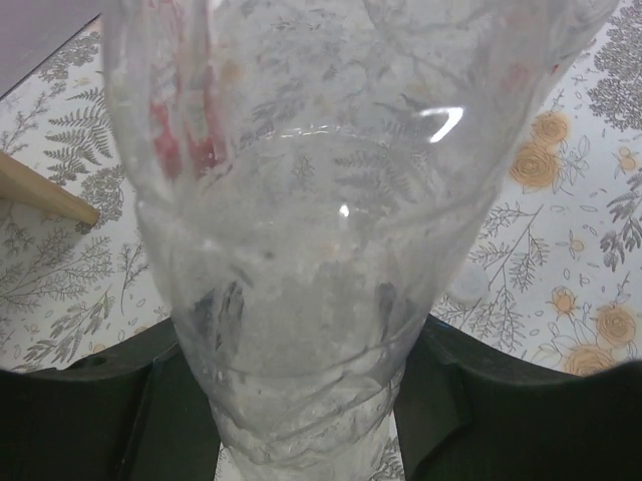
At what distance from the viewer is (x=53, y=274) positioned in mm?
351

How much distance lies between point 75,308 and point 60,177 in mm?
135

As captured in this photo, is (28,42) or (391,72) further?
(28,42)

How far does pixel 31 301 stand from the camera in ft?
1.13

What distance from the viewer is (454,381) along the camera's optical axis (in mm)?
75

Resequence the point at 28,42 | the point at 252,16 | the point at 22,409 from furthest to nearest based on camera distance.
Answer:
the point at 28,42, the point at 252,16, the point at 22,409

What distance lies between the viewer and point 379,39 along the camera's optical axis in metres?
0.34

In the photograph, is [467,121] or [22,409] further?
[467,121]

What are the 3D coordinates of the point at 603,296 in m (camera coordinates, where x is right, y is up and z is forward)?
(0.222, -0.040, 0.297)

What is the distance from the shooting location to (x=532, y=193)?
12.90 inches

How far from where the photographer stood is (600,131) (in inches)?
13.31

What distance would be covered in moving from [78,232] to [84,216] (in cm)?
2.3

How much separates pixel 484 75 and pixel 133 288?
360mm

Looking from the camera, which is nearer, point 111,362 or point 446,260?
point 111,362

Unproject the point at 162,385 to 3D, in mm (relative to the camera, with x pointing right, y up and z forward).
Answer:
(-30, -28, 77)

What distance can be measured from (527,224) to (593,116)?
0.404 feet

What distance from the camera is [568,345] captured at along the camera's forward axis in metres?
0.29

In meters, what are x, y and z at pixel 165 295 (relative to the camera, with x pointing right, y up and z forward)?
(-0.126, -0.043, 0.334)

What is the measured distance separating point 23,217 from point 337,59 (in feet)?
1.08

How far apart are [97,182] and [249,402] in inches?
13.73

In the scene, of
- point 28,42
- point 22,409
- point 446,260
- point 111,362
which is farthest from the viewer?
point 28,42

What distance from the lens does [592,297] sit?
0.976 feet

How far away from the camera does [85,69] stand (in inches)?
16.65
